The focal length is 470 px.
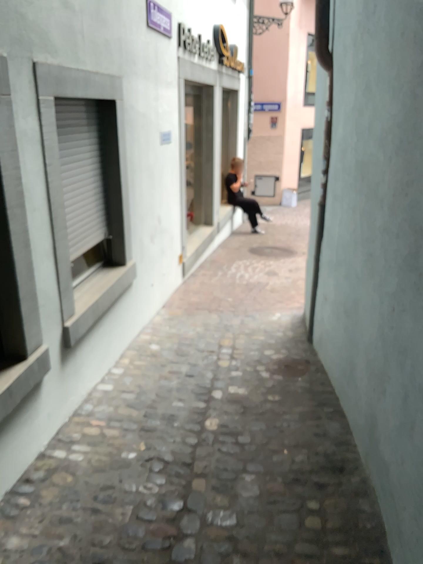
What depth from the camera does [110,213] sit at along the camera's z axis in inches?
135

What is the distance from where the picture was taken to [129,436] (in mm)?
2568

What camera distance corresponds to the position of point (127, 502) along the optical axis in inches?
82.7

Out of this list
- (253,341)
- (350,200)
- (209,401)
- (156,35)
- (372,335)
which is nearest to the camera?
(372,335)

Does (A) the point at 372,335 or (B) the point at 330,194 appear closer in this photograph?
(A) the point at 372,335

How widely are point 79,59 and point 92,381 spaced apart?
194 centimetres

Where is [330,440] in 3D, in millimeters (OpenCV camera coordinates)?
(641, 882, 2529)

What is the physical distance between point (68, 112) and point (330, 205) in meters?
1.72

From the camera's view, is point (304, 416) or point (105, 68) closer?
point (304, 416)

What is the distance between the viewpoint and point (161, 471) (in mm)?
2312

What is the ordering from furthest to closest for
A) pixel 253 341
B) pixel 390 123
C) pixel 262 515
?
pixel 253 341
pixel 262 515
pixel 390 123

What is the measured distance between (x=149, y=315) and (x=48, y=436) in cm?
192

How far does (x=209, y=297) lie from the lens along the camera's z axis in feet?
16.1

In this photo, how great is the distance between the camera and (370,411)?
215 centimetres

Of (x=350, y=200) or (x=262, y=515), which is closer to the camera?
(x=262, y=515)

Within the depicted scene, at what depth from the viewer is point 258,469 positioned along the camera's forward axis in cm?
233

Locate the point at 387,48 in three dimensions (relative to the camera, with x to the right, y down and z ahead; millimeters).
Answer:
(714, -916, 1905)

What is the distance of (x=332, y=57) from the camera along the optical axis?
9.34 ft

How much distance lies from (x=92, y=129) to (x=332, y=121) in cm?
155

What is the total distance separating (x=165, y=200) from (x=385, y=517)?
351cm

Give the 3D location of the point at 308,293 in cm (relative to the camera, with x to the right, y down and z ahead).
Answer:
(77, 14, 372)

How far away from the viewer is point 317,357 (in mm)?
3439

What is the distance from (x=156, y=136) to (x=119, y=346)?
1956 mm
